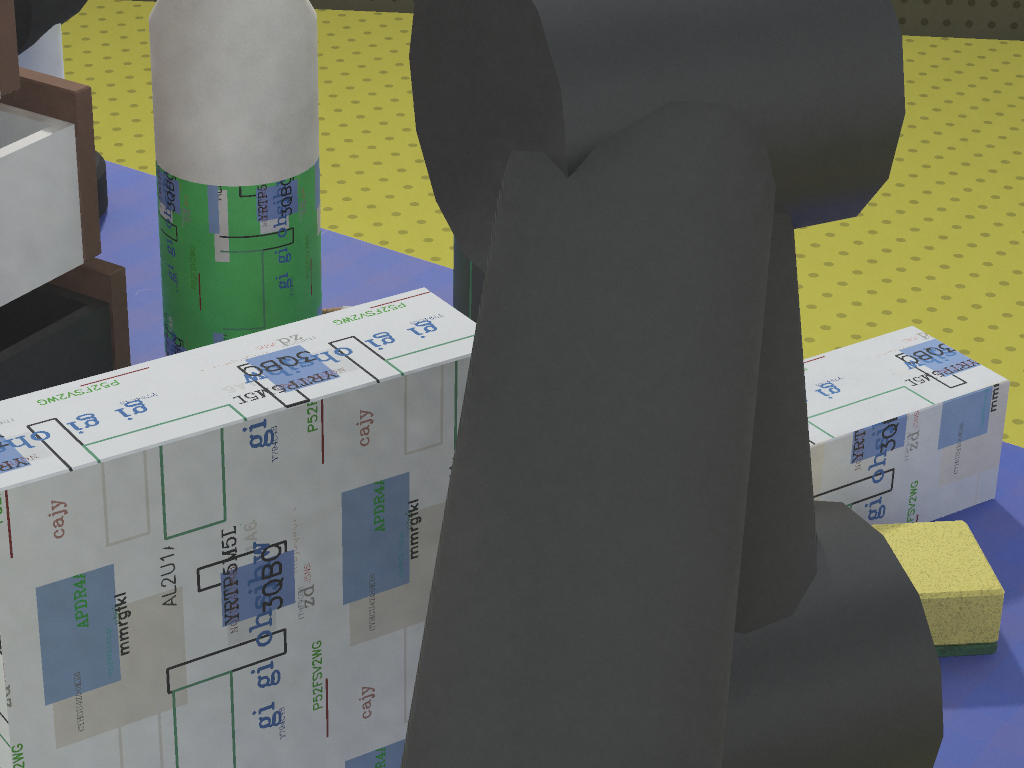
Between the point at x=885, y=508 and the point at x=281, y=699, the nearer to the camera turns out to be the point at x=281, y=699.
Along the camera's viewing axis, the point at x=257, y=206 is 4 ft out.
Seen from the camera, the point at x=845, y=334 lies at a depth of 10 ft.
The photo places the point at x=951, y=84 at a depth of 13 ft.
Out of the point at x=390, y=639 and the point at x=231, y=161, the one further from the camera is the point at x=231, y=161.
